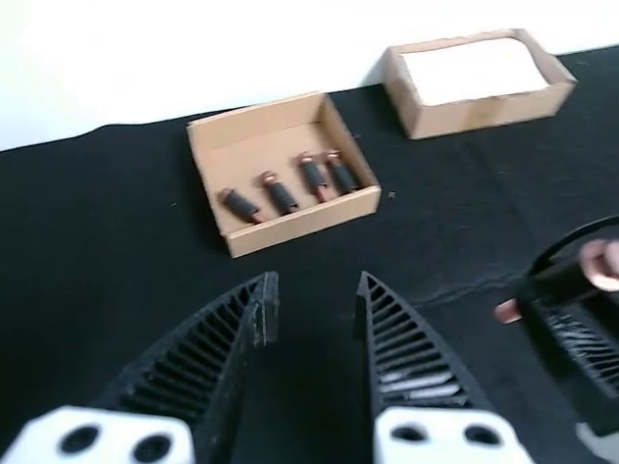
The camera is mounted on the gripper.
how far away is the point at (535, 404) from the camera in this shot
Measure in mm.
357

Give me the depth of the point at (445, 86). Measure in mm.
488

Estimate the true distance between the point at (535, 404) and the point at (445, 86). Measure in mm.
324

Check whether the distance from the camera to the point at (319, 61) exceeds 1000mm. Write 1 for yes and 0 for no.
0

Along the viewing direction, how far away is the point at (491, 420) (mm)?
78

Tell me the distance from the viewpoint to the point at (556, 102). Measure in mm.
508

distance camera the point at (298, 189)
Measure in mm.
449

